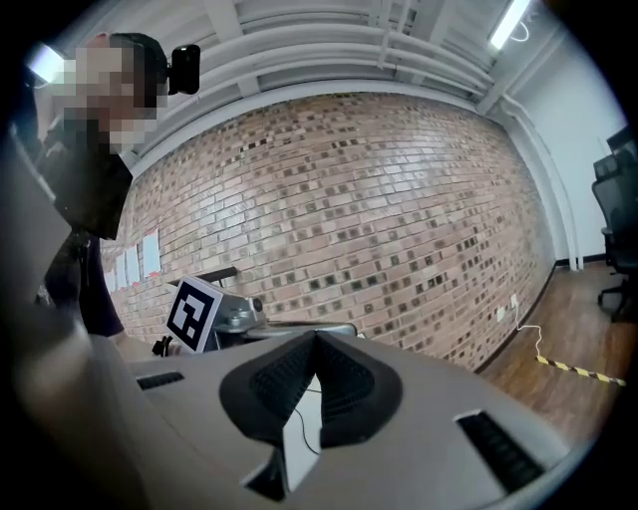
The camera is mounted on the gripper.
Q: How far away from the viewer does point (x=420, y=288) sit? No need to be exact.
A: About 67 centimeters.
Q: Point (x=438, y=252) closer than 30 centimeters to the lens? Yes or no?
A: No.
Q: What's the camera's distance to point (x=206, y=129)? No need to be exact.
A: About 81 centimeters.
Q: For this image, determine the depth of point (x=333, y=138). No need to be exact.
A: About 77 centimeters.
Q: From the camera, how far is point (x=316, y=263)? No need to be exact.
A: About 69 centimeters.
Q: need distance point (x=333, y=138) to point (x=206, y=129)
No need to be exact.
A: About 100 centimeters.
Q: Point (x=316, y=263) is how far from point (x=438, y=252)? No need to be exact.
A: About 66 centimeters.
